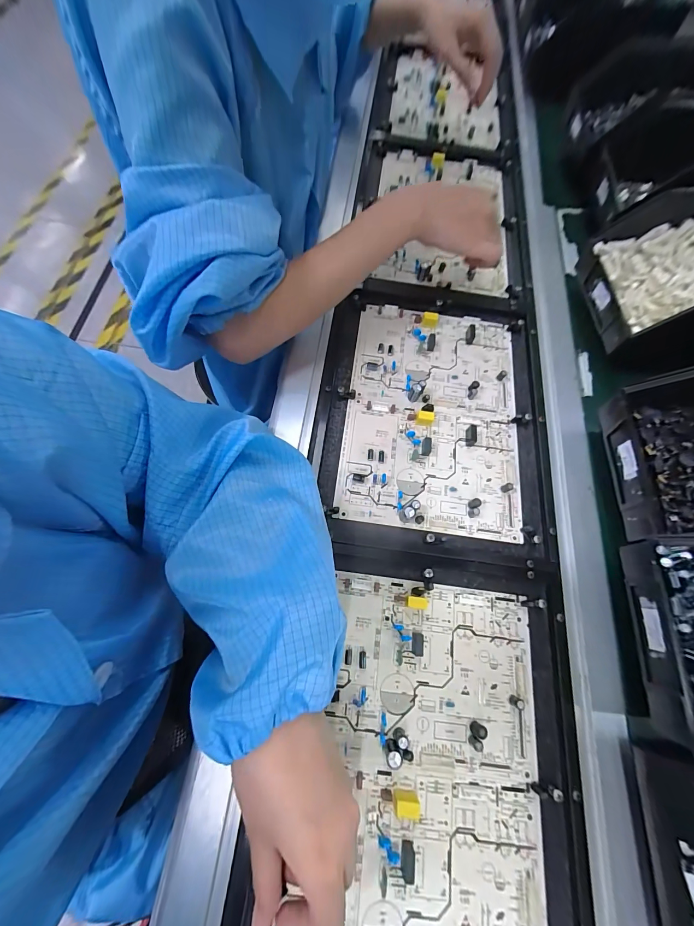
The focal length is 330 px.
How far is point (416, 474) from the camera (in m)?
0.35
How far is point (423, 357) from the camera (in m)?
0.41
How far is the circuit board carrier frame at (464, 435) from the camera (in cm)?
39.0
